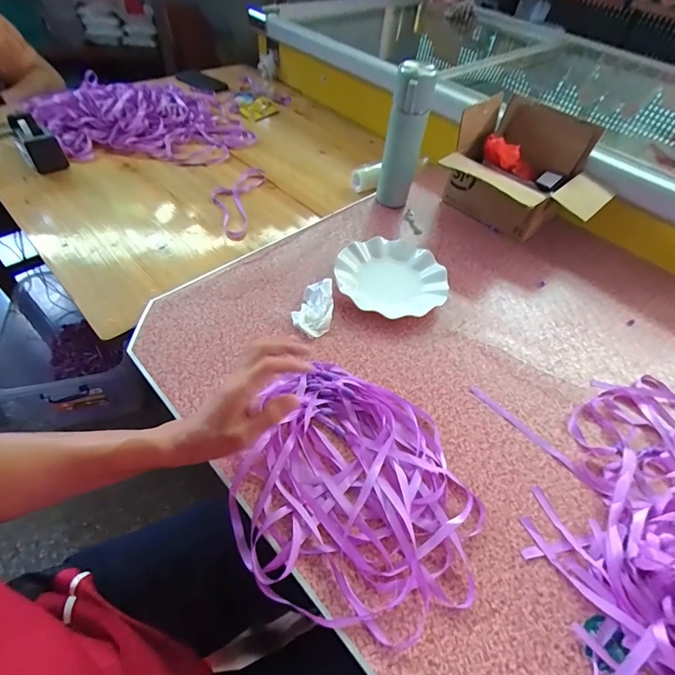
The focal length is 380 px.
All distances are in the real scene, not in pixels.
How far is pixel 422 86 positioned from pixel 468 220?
0.906 feet

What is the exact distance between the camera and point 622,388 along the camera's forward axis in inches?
21.22

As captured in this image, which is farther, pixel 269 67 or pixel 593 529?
pixel 269 67

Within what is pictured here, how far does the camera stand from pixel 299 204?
0.879m

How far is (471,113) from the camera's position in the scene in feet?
2.244

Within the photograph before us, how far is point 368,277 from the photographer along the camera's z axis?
63.2 centimetres

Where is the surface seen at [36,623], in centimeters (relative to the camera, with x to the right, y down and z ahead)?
(-18.0, 17.1, 22.5)

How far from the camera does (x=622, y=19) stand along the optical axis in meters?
1.464

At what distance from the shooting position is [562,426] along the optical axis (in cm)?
50.4

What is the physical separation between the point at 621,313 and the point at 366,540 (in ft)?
1.893

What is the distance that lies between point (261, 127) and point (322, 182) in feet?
1.062

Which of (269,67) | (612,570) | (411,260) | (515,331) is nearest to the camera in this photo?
(612,570)

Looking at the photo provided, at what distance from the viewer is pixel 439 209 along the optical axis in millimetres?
809

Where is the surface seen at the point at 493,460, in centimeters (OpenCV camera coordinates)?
(19.3, 15.1, 46.6)

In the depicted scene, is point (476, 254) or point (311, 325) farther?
point (476, 254)

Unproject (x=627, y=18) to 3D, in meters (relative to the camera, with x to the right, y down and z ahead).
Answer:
(1.112, -1.225, 1.449)

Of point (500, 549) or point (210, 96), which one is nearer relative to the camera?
point (500, 549)

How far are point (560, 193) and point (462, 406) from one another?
454mm

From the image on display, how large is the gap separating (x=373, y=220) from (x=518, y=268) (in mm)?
287

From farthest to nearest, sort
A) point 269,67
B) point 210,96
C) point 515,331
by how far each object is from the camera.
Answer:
point 269,67, point 210,96, point 515,331

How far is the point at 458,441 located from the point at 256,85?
3.861ft

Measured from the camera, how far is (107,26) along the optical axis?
202.0cm

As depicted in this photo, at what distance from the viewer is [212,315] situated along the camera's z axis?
569 millimetres
